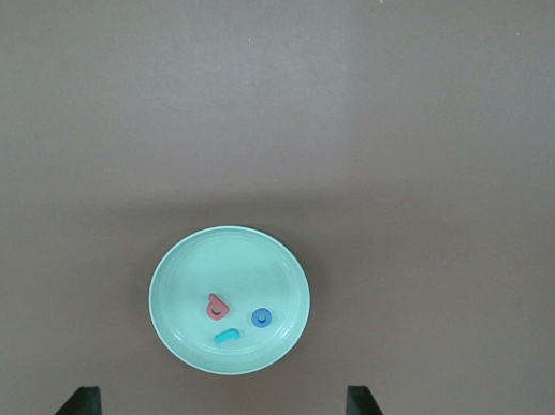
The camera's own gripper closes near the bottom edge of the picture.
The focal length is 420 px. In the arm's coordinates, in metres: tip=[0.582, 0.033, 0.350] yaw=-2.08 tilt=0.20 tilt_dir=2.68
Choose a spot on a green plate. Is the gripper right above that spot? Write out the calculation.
Green plate: at (191, 281)
Spot straight below the gripper: (239, 206)
Offset right in the image: about -0.063 m
Offset up in the image: about -0.094 m
Image right, in the arm's axes = (cos(yaw), sin(yaw)) = (cos(-2.08), sin(-2.08)) = (-0.487, -0.873)
Image up, in the arm's axes = (-sin(yaw), cos(yaw)) = (0.873, -0.487)
Move = offset right * image right + offset up * image up = -0.063 * (-0.487, -0.873) + (-0.094) * (0.873, -0.487) = (-0.051, 0.101) m
Goal = tip + move = (0.582, 0.033) + (-0.051, 0.101) = (0.531, 0.134) m
Length of the move = sqrt((-0.051)^2 + 0.101^2) = 0.113 m
Lined up (within 0.02 m)? 0.113 >= 0.02, so no
